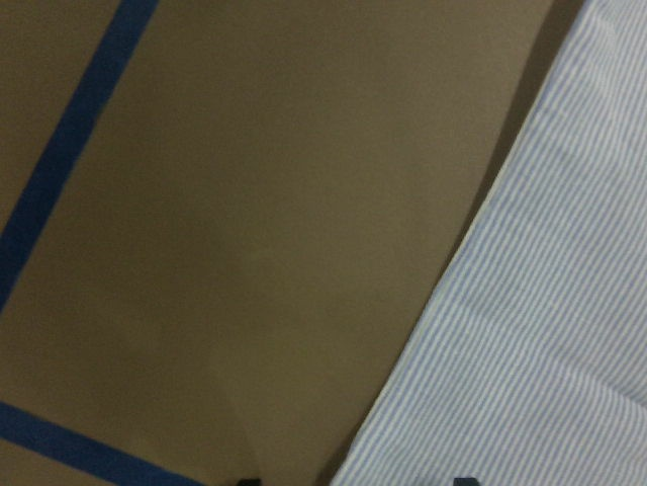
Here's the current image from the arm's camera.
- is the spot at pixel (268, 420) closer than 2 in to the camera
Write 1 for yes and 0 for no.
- 0
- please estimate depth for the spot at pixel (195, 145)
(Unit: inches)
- Roughly 6 in
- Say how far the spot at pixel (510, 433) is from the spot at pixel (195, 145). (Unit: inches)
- Roughly 5 in
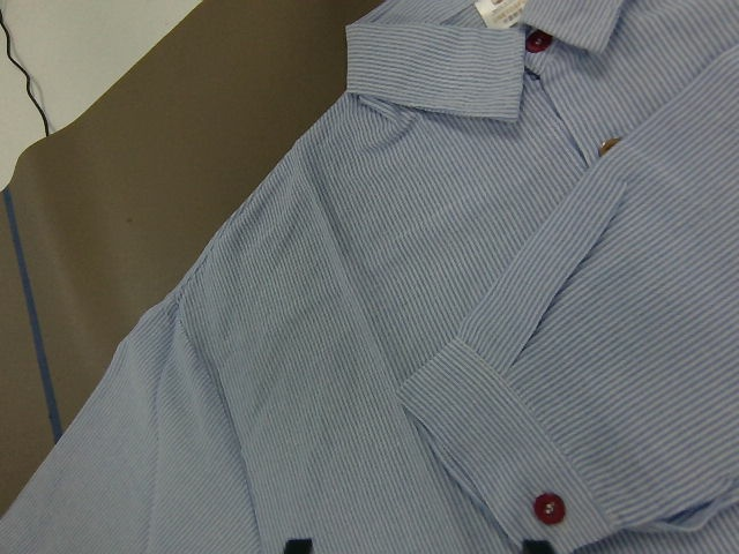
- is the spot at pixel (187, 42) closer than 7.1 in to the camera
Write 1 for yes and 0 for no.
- 0
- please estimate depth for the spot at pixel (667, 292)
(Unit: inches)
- Roughly 9 in
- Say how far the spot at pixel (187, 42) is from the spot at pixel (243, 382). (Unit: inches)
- Roughly 10 in
